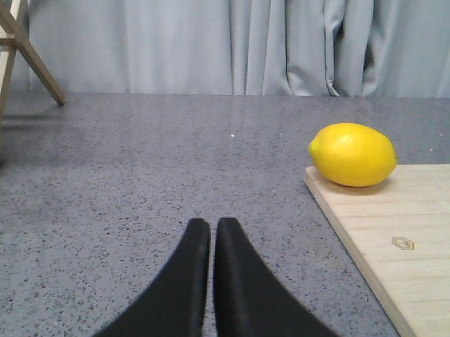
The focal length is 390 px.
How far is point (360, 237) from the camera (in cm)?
33.5
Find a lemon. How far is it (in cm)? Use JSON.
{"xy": [352, 154], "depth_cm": 37.5}
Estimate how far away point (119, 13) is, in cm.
71.0
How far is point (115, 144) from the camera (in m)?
0.535
